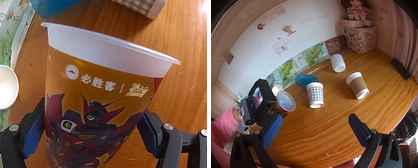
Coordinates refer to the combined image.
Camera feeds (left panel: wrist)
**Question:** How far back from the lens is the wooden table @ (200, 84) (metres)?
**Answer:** approximately 0.155m

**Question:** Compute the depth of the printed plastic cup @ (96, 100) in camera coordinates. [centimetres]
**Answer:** approximately 5.7cm

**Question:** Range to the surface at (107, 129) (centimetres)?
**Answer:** approximately 6.7cm

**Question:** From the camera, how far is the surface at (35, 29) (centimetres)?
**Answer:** approximately 20.4cm

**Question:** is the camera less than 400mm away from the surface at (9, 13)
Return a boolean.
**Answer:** true

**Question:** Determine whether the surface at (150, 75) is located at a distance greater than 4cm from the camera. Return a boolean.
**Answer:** true

